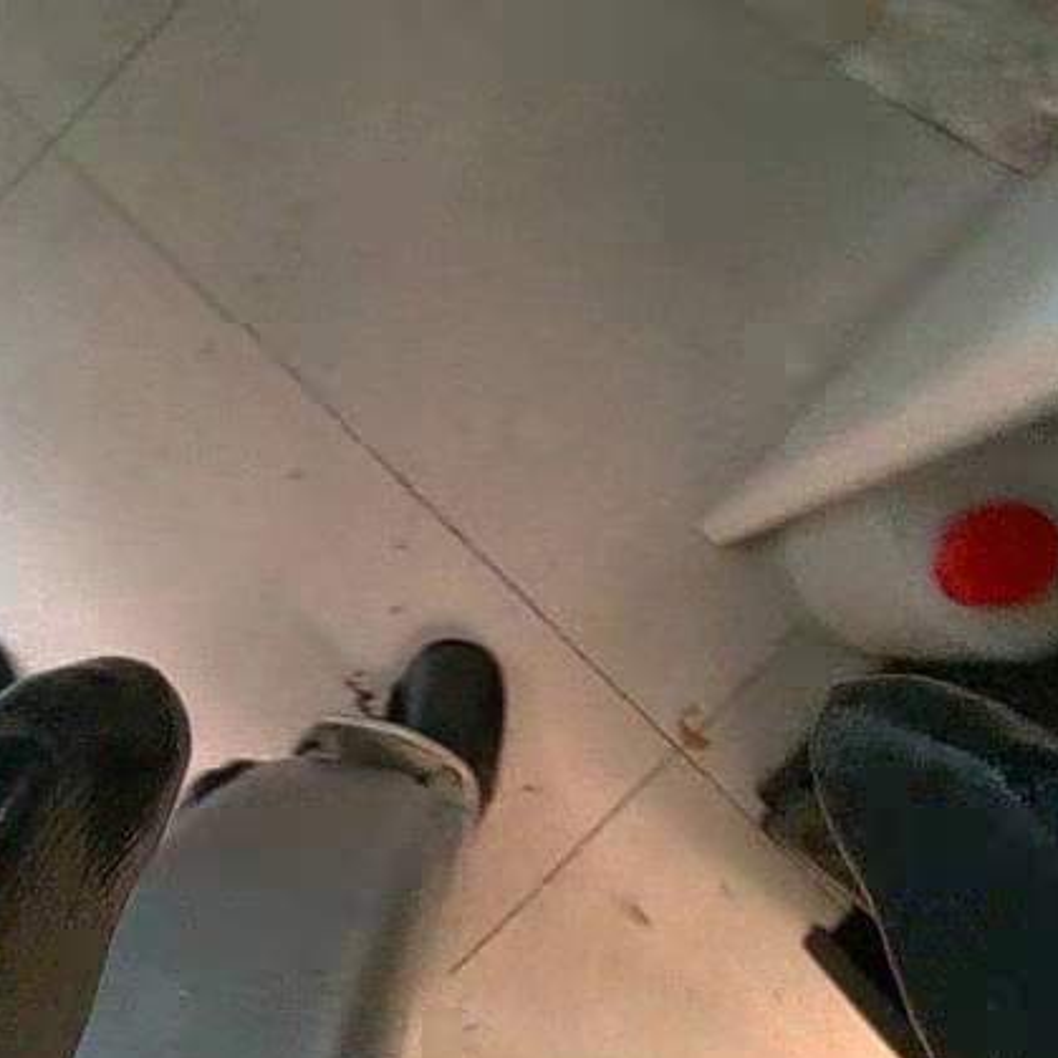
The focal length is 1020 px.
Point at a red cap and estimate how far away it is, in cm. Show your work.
Position in the image: (998, 551)
Edge pixels: (998, 501), (998, 609)
Span in pixels = 609 - 501 = 108 px
Physical span ≈ 4.6 cm
Distance = focal length × physical span / span in pixels = 1020 × 4.6 / 108 = 43.4 cm
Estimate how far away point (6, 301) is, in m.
0.683
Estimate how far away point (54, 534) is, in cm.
67.4
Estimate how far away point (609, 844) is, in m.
0.641
